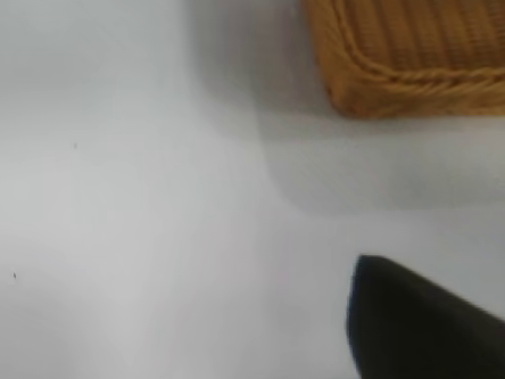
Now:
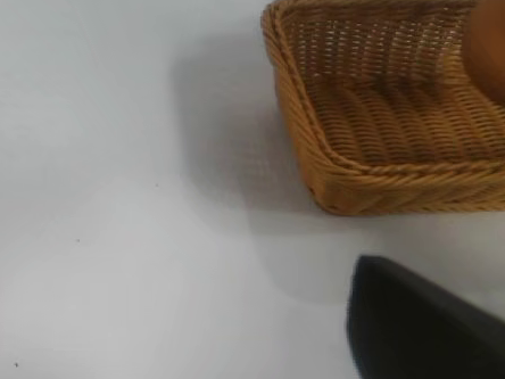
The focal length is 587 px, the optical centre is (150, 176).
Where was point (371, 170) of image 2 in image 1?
[401, 76]
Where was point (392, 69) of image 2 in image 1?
out of view
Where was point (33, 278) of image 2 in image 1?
[29, 183]
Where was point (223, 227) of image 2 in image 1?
[231, 130]
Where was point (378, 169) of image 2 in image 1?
[409, 75]
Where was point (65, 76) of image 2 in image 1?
out of view
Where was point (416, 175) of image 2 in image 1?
[451, 83]
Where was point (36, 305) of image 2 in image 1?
[33, 212]
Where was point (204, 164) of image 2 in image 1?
[213, 58]
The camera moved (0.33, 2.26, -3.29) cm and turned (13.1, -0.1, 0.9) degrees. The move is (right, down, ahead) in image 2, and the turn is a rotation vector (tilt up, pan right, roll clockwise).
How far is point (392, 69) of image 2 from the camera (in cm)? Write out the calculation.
Same point in image 1: out of view, so can't triangulate
Depth ≈ 52.4 cm
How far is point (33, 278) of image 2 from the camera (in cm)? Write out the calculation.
Same point in image 1: (29, 183)
Lens distortion: small
Without the rotation = (29, 183) rotated by (-13.1, 0.1, -0.9) degrees = (28, 322)
Disparity in y = 322 - 278 = 44 px
Pixels from centre = 322 - 176 = 146 px
Depth = (focal length × move down - pixels from centre × move ahead) / disparity = (587 × 2.26 - 146 × (-3.29)) / 44 = (1326.62 - (-480.34)) / 44 = 1806.96 / 44 = 41.1 cm
